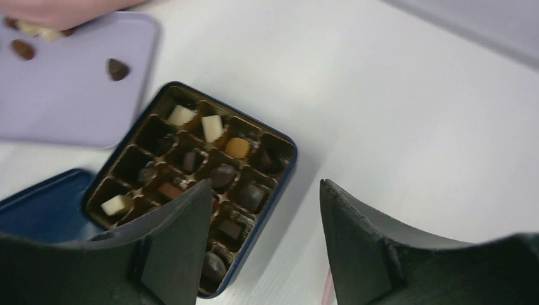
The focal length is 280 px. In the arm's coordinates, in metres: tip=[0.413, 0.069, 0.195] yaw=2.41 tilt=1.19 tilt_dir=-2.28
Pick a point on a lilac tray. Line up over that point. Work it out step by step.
Lilac tray: pixel (66, 106)
Where the gripper would land: (276, 213)
Gap right in the picture ≈ -0.300 m
Gap up in the picture ≈ 0.151 m
Picture right, in the arm's axes = (cos(yaw), sin(yaw)) = (cos(2.41), sin(2.41)) = (-0.744, 0.668)
Picture up, in the arm's axes = (-sin(yaw), cos(yaw)) = (-0.668, -0.744)
Move = gap right × picture right + gap up × picture up = -0.300 × (-0.744, 0.668) + 0.151 × (-0.668, -0.744) = (0.122, -0.313) m
Target = tip + move = (0.413, 0.069) + (0.122, -0.313) = (0.535, -0.244) m
Length of the move = √(0.122² + (-0.313)²) = 0.336 m
Lined up already (within 0.02 m)? 0.336 ≥ 0.02, so no
